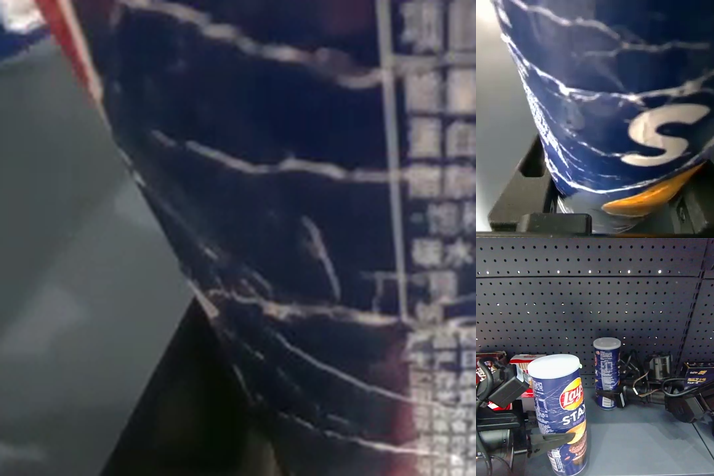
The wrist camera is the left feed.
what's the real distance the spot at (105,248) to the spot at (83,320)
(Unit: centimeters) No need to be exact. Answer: 2 centimeters
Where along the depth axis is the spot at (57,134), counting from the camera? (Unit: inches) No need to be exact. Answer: 11 inches
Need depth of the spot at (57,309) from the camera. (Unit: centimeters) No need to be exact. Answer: 25 centimeters
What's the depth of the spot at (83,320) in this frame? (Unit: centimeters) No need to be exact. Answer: 24 centimeters
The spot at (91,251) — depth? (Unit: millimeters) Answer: 254 millimeters
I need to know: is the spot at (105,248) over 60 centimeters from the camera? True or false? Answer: False
